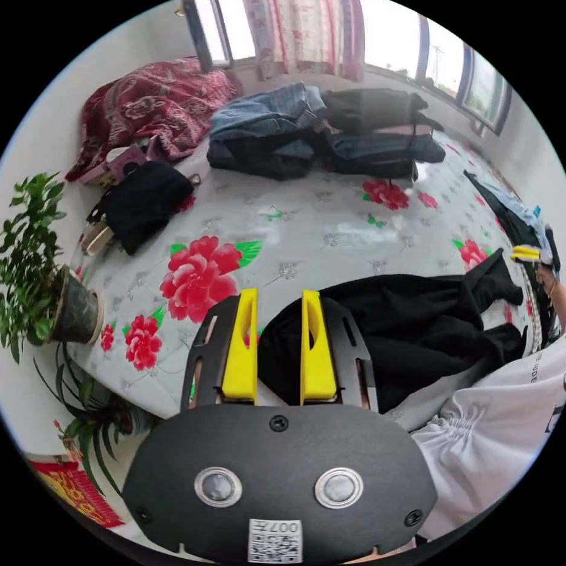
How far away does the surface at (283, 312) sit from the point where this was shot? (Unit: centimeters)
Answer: 29.4cm.
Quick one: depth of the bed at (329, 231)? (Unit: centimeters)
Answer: 37.5cm.
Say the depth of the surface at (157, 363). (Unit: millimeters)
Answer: 285mm.
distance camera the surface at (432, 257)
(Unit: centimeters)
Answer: 33.2cm.
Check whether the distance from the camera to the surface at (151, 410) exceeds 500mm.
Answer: No.
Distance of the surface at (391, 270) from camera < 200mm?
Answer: No.
